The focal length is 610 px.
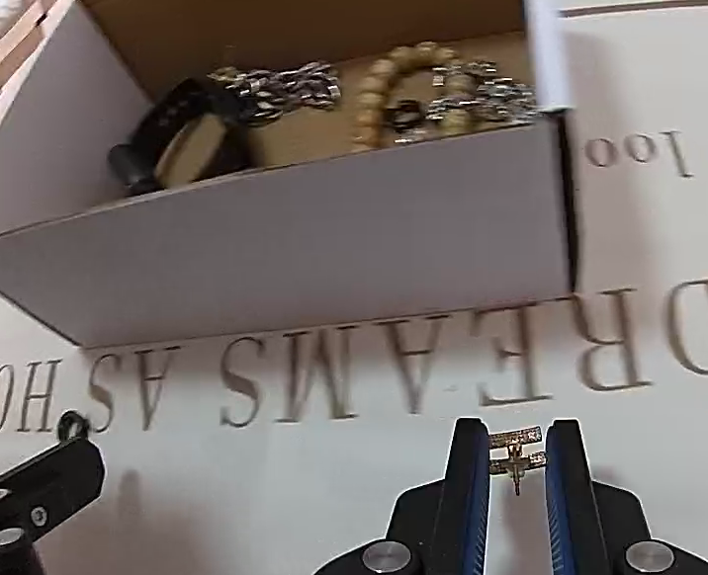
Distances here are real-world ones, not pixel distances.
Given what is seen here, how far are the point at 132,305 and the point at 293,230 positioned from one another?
0.07 meters

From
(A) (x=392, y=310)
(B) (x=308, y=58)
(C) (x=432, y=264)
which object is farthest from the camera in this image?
(B) (x=308, y=58)

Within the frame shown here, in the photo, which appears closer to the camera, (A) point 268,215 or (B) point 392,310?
(A) point 268,215

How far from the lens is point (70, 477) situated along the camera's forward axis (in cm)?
15.7

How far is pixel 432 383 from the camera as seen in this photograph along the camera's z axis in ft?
0.53

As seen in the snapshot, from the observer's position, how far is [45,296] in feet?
0.58

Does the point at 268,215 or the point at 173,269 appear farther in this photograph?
the point at 173,269

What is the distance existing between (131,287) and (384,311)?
0.07 metres

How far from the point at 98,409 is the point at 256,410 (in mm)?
67

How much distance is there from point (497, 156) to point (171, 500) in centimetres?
13.8

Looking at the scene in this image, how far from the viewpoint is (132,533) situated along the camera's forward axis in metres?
0.17

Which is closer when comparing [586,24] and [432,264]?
[432,264]

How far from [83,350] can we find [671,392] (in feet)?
0.66

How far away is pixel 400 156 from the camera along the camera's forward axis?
11.2 centimetres

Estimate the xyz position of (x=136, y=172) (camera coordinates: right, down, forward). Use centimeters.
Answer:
(-7.5, -3.7, 19.4)

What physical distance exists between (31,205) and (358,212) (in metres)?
0.13

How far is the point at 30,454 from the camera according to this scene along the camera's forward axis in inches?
8.01

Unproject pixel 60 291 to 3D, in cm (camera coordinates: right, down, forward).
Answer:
(-9.2, 0.1, 17.4)

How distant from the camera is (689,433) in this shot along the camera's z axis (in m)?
0.13

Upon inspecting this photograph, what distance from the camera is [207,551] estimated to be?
0.533 feet

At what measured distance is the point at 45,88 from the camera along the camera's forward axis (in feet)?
0.65

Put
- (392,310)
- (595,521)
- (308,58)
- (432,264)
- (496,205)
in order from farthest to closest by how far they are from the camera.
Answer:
(308,58), (392,310), (432,264), (496,205), (595,521)

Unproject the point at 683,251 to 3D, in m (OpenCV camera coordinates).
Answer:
(0.092, -0.010, 0.153)
